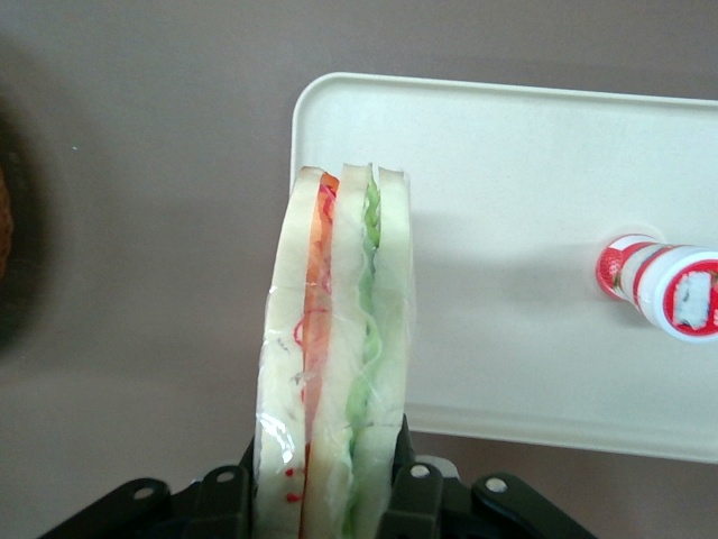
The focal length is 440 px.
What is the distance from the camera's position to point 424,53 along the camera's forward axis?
0.947 ft

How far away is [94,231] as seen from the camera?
1.100ft

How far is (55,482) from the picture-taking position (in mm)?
391

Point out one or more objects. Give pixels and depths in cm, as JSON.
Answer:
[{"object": "wrapped sandwich", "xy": [337, 348], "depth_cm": 12.0}]

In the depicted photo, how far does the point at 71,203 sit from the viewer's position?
0.331 metres

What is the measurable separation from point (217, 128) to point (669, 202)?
320mm

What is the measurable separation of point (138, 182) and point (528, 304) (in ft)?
0.997

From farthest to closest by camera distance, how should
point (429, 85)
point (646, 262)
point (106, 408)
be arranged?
point (106, 408) → point (429, 85) → point (646, 262)

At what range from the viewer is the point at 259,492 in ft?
0.382

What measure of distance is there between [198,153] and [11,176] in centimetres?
14.8

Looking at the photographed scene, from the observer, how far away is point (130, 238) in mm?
334

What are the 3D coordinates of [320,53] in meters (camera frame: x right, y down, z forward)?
(-0.028, -0.150, 0.294)

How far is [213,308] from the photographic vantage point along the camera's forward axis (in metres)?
0.343

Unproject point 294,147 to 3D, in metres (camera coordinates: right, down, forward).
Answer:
(-0.047, -0.088, 0.300)

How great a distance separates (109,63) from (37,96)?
6.1 cm

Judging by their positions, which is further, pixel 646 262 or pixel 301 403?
pixel 646 262

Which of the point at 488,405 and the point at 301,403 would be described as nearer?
the point at 301,403

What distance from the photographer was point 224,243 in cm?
33.0
